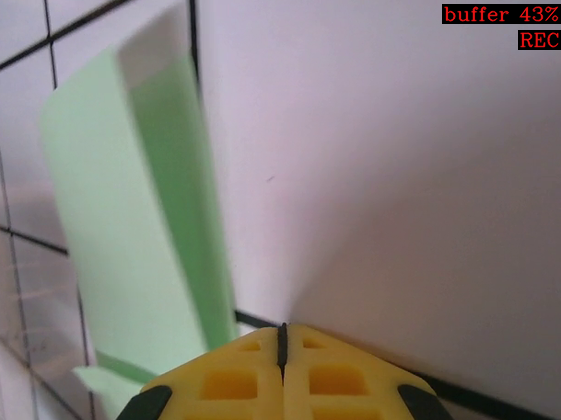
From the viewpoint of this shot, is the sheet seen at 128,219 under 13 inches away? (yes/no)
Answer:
Yes
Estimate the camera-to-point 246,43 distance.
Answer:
Approximately 3.6 inches
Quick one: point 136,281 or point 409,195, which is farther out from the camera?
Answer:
Point 136,281
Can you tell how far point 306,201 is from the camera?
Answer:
Approximately 3.4 inches
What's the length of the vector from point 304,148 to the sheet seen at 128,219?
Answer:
Approximately 3.4 inches
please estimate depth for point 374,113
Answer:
Approximately 2.9 inches
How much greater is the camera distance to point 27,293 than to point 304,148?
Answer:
Approximately 5.8 inches
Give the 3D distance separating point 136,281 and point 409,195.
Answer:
Approximately 4.4 inches
